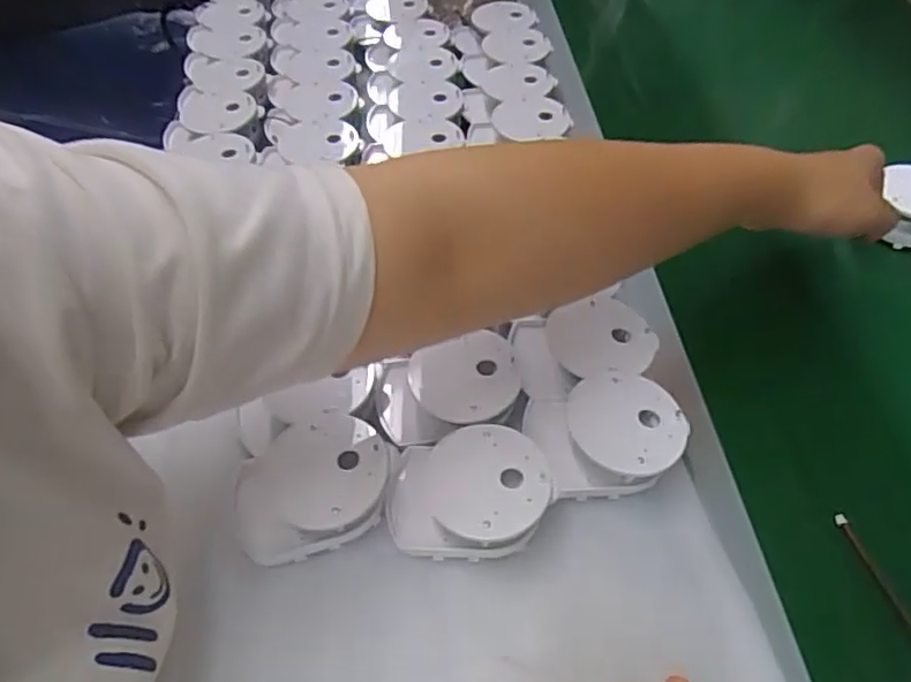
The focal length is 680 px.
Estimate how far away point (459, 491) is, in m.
0.338
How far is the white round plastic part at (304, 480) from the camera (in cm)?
36.1
